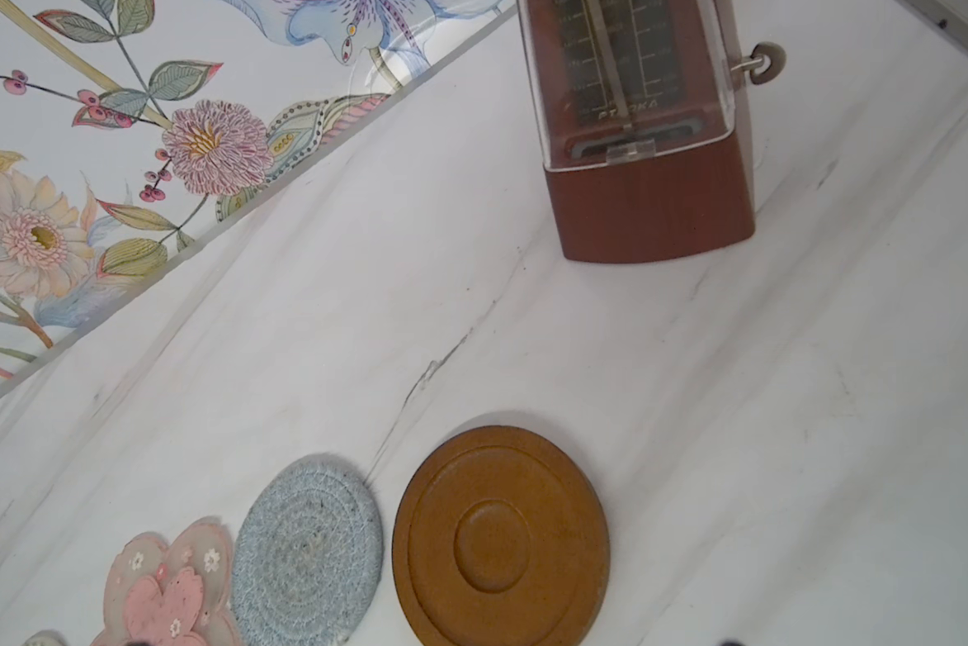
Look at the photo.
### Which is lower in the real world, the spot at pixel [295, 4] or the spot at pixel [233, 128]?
the spot at pixel [233, 128]

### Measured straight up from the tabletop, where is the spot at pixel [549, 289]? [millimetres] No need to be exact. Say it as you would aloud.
zero millimetres

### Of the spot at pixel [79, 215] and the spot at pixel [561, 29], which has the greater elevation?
the spot at pixel [561, 29]

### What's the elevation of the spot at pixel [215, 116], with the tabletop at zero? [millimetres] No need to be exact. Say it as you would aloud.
fifty millimetres

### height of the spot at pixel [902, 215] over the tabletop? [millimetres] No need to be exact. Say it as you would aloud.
zero millimetres

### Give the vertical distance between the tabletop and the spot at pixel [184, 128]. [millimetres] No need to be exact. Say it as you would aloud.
fifty-eight millimetres

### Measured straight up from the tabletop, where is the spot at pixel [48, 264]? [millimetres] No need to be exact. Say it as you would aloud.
forty-five millimetres

